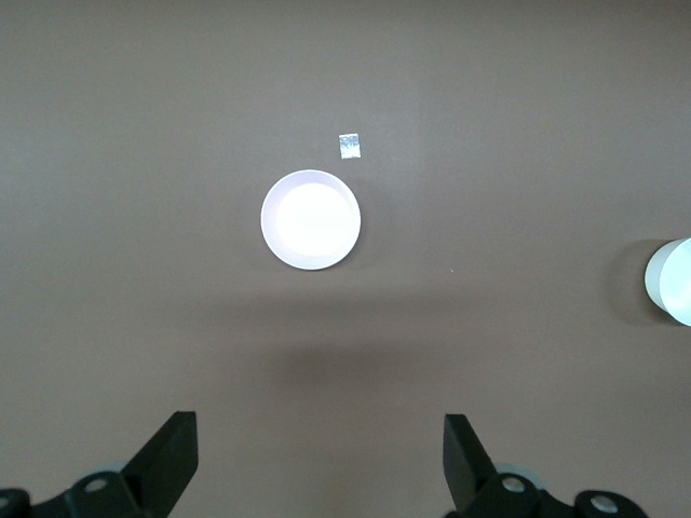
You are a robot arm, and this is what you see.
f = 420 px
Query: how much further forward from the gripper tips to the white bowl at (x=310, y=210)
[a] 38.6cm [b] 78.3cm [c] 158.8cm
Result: a
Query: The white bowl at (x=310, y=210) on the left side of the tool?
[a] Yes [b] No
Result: a
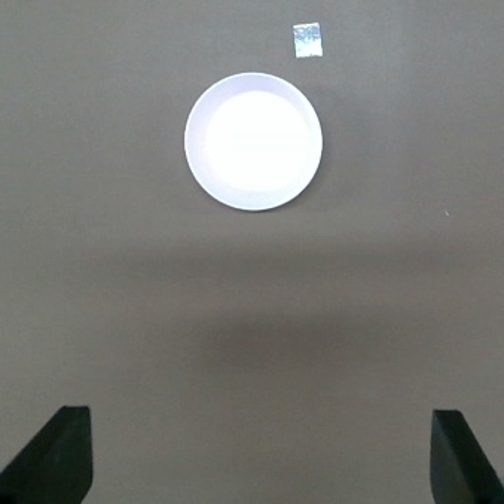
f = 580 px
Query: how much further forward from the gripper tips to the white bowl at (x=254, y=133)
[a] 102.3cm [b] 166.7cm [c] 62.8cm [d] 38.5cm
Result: d
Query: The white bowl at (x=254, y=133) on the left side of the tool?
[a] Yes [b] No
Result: a
